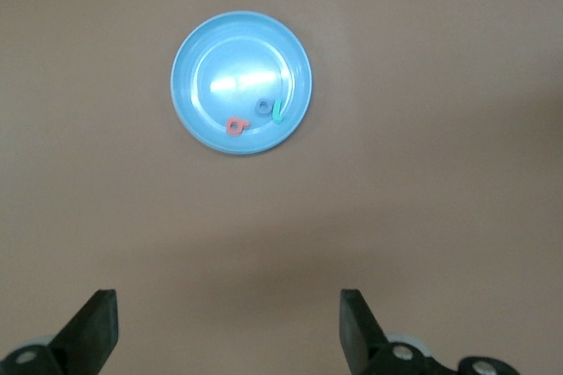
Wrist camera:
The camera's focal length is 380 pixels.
Prompt: For a two-finger grasp, how wide is the blue plate?
Response: Approximately 7.8 in.

